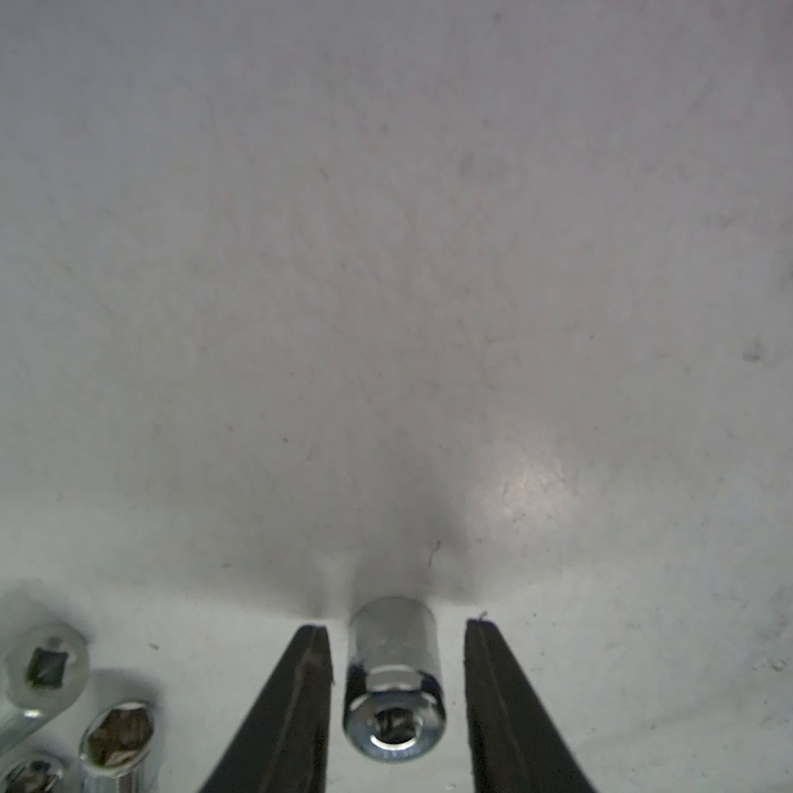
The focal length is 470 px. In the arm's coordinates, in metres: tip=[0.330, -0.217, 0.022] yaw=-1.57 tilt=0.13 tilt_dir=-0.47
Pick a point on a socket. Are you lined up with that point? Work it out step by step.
Socket: at (392, 681)
Going straight down, the gripper lands at: (379, 639)
Offset right in the picture ≈ 0.002 m
Offset up in the picture ≈ 0.001 m
Picture right, in the arm's axes = (cos(yaw), sin(yaw)) = (cos(-1.57), sin(-1.57)) = (0.001, -1.000)
Picture up, in the arm's axes = (-sin(yaw), cos(yaw)) = (1.000, 0.001)
Move = offset right × picture right + offset up × picture up = 0.002 × (0.001, -1.000) + 0.001 × (1.000, 0.001) = (0.001, -0.002) m
Target = tip + move = (0.330, -0.217) + (0.001, -0.002) = (0.331, -0.219) m
Length of the move = √(0.001² + (-0.002)²) = 0.002 m
Lined up (within 0.02 m)? 0.002 < 0.02, so yes
